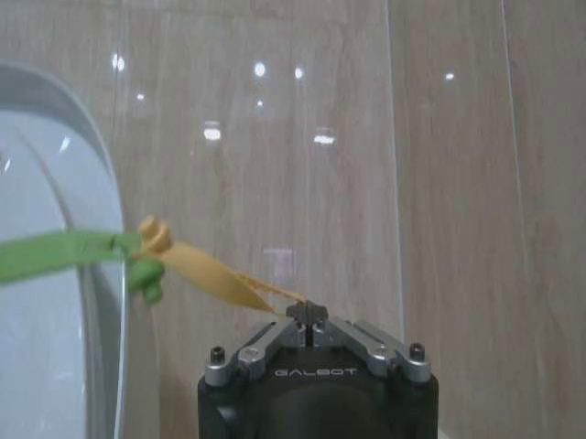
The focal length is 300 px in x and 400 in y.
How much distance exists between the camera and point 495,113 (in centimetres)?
34.1

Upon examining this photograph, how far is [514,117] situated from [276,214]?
0.334 m

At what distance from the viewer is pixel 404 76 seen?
1.841 ft

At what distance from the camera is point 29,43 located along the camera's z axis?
50.9cm

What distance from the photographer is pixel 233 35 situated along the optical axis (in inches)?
21.89

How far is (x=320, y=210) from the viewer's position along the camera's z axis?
0.512 meters

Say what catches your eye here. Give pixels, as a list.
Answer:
- lid (46, 165)

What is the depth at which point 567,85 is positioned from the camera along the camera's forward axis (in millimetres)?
259

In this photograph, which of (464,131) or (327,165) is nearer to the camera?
(464,131)

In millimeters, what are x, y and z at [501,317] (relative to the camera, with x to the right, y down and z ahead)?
(225, 78, 330)

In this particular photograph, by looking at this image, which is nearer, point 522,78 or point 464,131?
point 522,78

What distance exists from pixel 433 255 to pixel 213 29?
0.491 metres

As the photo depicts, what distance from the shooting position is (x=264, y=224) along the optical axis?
500 millimetres

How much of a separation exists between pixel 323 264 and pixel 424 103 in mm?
263

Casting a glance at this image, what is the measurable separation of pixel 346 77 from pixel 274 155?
182 millimetres

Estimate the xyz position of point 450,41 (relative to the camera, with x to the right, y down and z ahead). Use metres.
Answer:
(0.218, -0.199, 0.429)

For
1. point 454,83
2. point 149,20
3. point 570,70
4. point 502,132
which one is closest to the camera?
point 570,70

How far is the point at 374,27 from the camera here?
0.590 meters
